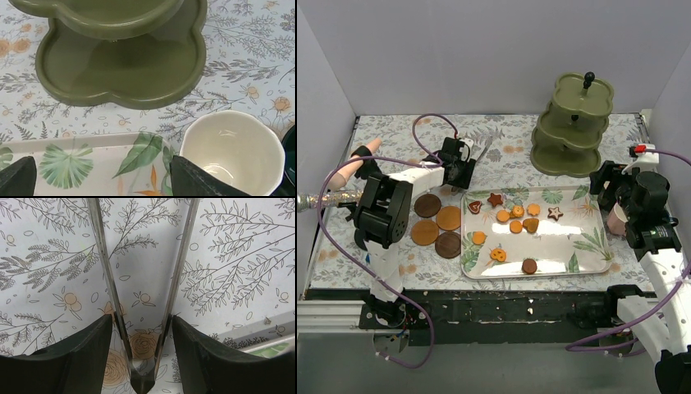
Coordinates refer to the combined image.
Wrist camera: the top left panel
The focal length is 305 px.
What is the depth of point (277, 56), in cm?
40.5
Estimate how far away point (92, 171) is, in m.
0.382
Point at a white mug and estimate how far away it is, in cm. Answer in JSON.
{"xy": [233, 152], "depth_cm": 27.9}
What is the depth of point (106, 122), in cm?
41.3
